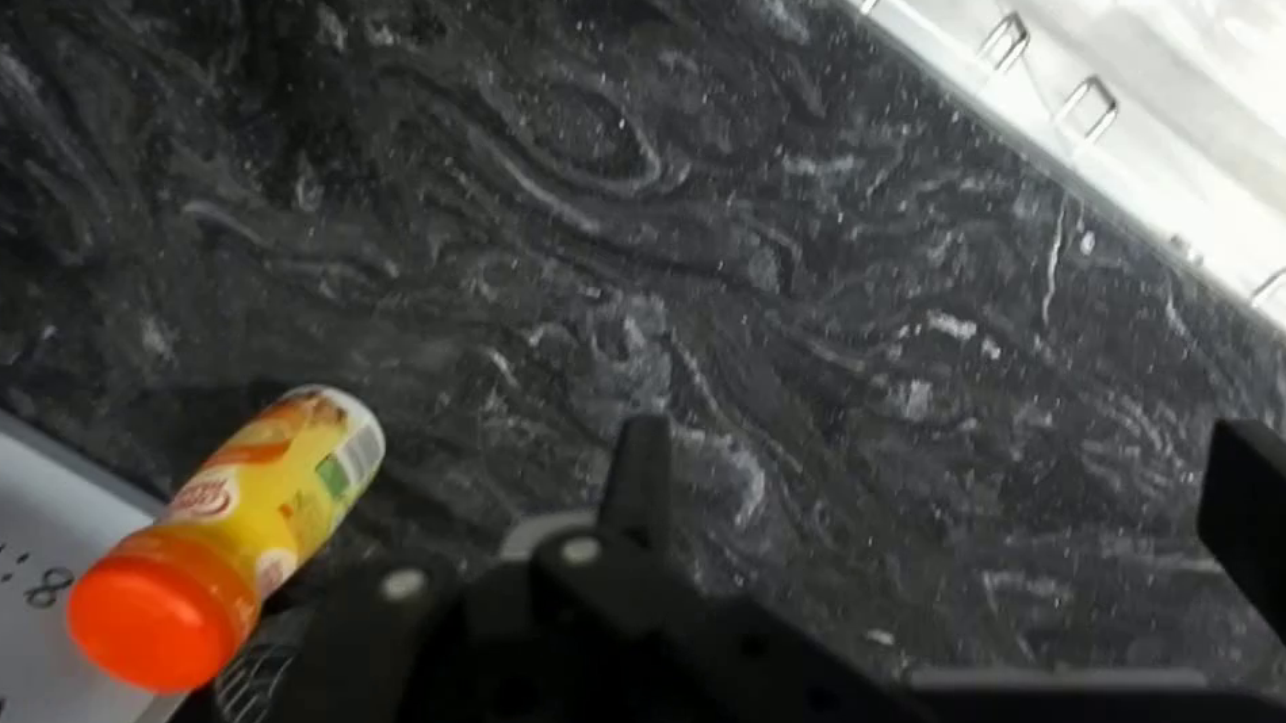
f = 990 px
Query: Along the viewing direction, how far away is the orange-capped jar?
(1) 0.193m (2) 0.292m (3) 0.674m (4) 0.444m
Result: 4
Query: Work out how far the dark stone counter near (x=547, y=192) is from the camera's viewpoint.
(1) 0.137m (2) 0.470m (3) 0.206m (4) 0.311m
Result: 2
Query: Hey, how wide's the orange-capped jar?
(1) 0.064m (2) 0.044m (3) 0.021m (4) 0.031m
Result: 1
